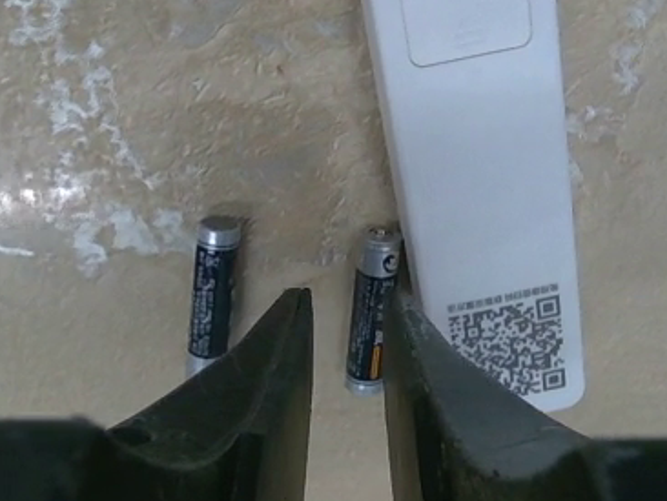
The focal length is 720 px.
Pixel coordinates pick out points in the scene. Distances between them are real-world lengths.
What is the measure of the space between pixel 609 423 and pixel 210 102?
0.453 feet

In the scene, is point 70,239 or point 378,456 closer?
point 70,239

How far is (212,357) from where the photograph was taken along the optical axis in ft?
0.562

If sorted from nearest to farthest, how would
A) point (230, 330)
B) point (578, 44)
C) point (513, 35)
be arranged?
point (513, 35), point (578, 44), point (230, 330)

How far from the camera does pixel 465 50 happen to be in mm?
134

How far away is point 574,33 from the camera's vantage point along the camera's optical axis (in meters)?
0.155

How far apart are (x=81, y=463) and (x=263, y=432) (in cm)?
4.4

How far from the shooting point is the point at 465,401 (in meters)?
0.087

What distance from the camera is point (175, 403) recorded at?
0.290 feet

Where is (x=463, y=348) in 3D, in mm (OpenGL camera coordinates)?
(29, -22, -161)

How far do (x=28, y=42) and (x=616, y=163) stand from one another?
0.441 feet

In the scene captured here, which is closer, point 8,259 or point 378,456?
point 8,259

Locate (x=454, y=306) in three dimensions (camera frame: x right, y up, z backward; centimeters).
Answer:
(2.6, -1.2, -15.6)

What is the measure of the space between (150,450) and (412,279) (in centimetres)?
10.0

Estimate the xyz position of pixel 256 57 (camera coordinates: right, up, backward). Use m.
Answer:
(-0.017, 0.041, -0.153)

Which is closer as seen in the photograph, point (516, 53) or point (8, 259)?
point (516, 53)

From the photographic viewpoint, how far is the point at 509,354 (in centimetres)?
16.2

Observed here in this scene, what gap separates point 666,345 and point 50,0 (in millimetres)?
172

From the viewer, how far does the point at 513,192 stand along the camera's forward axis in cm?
14.6

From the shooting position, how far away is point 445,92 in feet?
0.451

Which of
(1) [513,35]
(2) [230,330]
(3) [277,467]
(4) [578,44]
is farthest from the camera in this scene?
(2) [230,330]

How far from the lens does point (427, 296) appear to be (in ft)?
0.509
